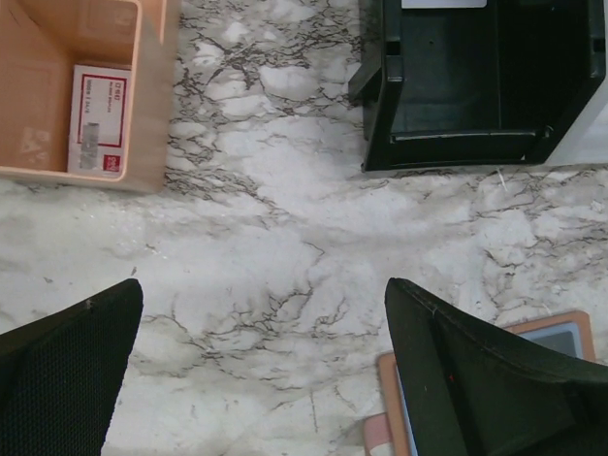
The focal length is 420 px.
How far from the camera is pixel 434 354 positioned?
4.17 inches

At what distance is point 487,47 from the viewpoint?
302 mm

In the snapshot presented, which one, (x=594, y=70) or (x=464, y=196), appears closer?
(x=594, y=70)

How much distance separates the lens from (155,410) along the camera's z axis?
0.278m

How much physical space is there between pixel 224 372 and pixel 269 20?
240mm

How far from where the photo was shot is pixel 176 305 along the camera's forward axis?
278 millimetres

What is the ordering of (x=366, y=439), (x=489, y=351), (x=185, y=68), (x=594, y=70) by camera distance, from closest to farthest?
1. (x=489, y=351)
2. (x=594, y=70)
3. (x=185, y=68)
4. (x=366, y=439)

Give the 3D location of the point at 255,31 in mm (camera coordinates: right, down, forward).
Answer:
(-33, -132, 282)

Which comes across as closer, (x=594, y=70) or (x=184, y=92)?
(x=594, y=70)

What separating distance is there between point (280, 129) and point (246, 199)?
53mm

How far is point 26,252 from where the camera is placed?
0.868 ft

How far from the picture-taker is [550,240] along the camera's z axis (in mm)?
314

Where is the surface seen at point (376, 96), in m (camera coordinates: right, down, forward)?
(0.044, -0.081, 0.261)

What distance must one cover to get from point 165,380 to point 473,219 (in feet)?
0.796

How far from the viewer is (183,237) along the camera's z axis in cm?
27.8

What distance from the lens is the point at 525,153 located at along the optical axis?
27.2 centimetres

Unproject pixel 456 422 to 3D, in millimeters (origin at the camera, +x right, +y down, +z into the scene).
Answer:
(34, 43, 94)

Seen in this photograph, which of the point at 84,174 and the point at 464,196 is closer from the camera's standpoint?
the point at 84,174

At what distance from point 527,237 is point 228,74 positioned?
0.241 m

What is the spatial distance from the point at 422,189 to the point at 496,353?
228 millimetres

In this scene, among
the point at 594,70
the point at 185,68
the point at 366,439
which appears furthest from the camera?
the point at 366,439

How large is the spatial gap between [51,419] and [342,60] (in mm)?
269

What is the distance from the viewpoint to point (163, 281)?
277 mm
